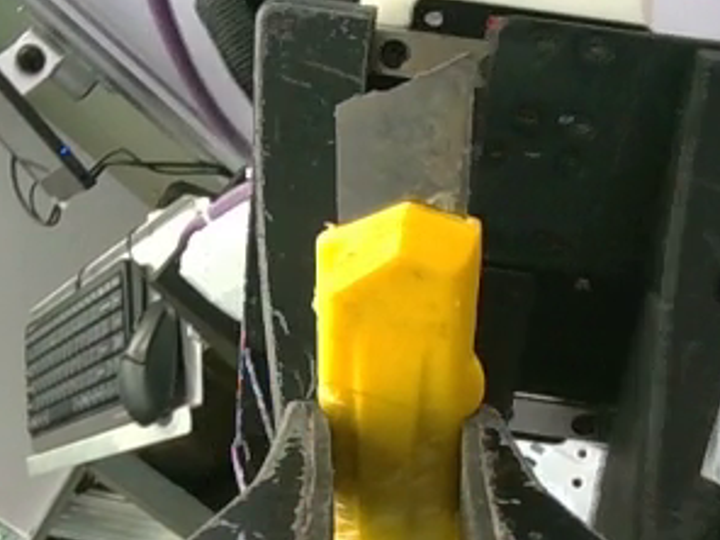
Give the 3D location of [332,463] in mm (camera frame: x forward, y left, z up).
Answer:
(112, 3, -23)

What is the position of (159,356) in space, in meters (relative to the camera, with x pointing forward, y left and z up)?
(0.787, 0.162, -0.071)

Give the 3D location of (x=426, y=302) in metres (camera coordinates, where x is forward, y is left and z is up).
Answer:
(0.127, -0.009, -0.004)

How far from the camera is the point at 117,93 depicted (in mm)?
816

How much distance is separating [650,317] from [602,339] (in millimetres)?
28

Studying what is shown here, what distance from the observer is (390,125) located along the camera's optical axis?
5.65 inches

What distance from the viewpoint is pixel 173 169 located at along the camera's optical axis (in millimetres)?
863

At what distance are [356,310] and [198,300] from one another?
1.395 feet

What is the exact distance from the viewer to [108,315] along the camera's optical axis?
0.891 metres

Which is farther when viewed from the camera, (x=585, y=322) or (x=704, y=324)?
(x=585, y=322)

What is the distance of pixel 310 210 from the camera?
0.173 m

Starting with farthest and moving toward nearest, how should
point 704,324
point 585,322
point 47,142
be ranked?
point 47,142 → point 585,322 → point 704,324

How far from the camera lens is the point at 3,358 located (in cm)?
239.7

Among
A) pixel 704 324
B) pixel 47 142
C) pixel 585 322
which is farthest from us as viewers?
pixel 47 142

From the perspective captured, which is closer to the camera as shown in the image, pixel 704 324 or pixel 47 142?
pixel 704 324

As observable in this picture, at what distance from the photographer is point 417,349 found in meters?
0.129

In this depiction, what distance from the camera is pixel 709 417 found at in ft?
0.534

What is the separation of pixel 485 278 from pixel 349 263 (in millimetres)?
77

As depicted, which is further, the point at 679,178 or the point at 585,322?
the point at 585,322

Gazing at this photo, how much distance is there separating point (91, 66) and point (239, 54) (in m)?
0.586

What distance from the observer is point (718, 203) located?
0.169 metres

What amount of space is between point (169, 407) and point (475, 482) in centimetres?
70.1

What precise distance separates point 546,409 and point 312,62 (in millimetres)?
94
